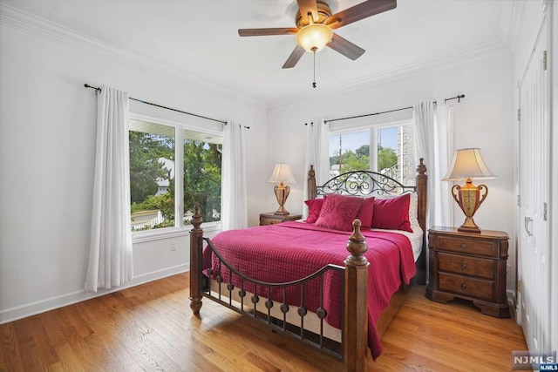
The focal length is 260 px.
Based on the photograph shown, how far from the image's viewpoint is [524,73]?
2.08 metres

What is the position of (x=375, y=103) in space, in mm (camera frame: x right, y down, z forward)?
(1362, -1171, 3684)

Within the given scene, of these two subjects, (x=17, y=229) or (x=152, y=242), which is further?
(x=152, y=242)

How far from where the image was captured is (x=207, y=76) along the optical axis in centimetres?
366

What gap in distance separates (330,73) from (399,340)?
3099mm

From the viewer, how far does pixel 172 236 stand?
3570 mm

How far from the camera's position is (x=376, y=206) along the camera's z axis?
303 centimetres

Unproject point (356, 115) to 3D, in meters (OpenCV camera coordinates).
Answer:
(1.14, -1.05, 3.86)

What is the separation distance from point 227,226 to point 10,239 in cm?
241

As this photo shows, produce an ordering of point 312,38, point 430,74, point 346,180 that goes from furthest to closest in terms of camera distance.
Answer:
point 346,180, point 430,74, point 312,38

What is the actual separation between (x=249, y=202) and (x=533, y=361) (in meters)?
3.77

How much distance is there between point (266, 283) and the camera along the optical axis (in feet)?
6.16

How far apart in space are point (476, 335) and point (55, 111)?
4.23 metres

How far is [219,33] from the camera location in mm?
2588

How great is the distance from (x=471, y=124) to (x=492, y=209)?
972 millimetres

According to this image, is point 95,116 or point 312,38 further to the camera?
point 95,116

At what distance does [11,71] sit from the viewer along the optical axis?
2312mm

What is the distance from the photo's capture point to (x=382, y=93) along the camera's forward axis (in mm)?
3625

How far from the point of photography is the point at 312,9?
1836 millimetres

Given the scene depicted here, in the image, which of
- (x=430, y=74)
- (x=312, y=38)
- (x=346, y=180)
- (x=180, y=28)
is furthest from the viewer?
(x=346, y=180)

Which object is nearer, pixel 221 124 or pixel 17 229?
pixel 17 229

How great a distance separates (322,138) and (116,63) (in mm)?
2843

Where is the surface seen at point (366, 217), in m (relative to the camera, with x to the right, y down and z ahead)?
(0.98, 0.35, 2.91)
